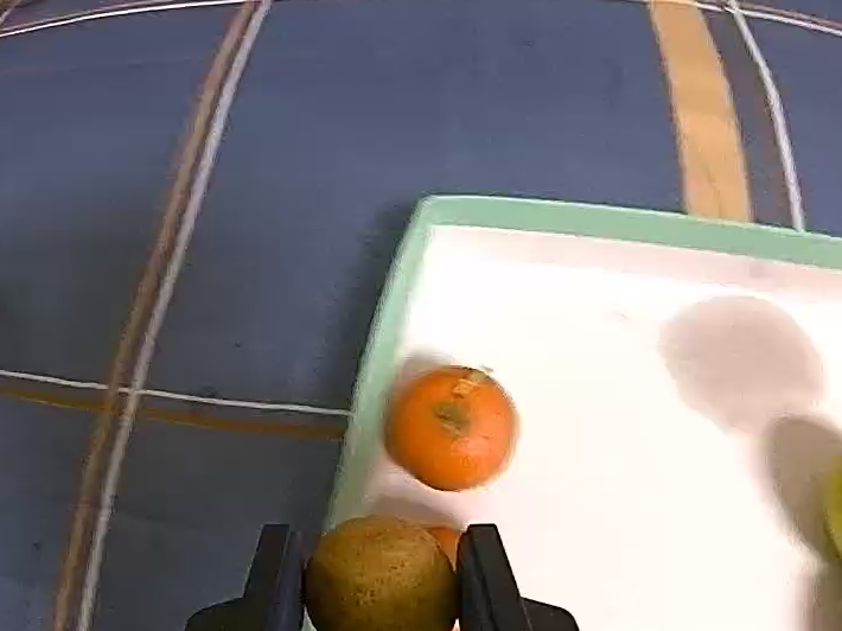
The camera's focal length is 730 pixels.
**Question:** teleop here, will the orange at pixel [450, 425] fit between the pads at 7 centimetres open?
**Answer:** Yes

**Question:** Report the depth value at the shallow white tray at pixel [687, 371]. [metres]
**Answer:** About 0.219 metres

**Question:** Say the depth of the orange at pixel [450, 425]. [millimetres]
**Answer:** About 192 millimetres

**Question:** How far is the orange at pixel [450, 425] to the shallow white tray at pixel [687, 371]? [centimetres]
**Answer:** About 8.6 centimetres

